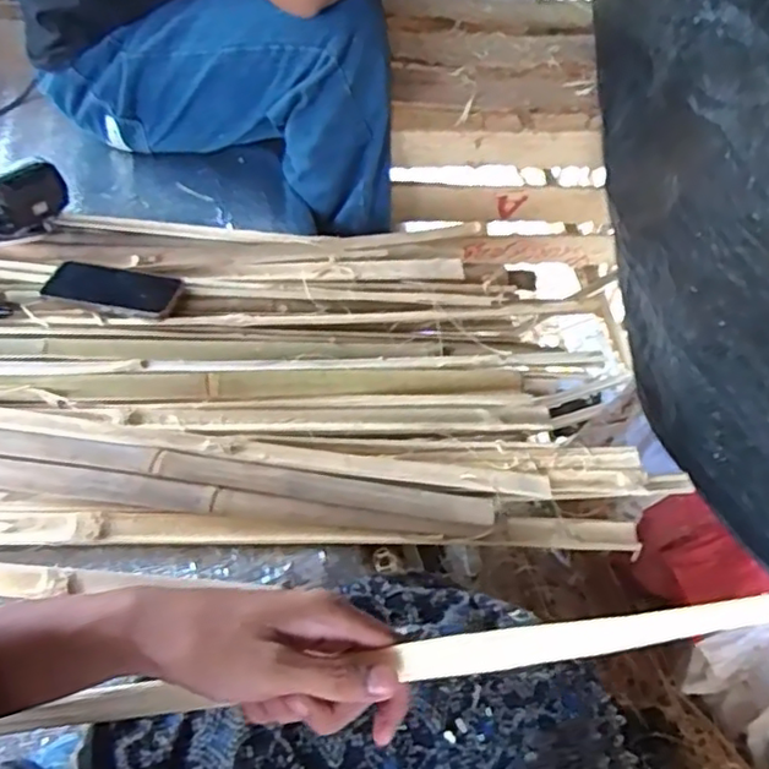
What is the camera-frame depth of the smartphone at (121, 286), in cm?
92.8
